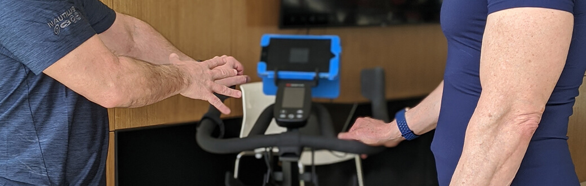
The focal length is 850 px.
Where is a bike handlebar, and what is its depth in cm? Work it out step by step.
Location: (276, 139)
Endpoints: (197, 132), (383, 147)
Size in pixels = sqrt((383 - 197)^2 + (147 - 132)^2) = 187 px
Physical size ≈ 49.0 cm
Depth = focal length * physical size / size in pixels = 850 * 49.0 / 187 = 222.7 cm
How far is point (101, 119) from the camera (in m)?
1.81
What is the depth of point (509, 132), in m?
1.50
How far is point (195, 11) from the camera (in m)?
2.53
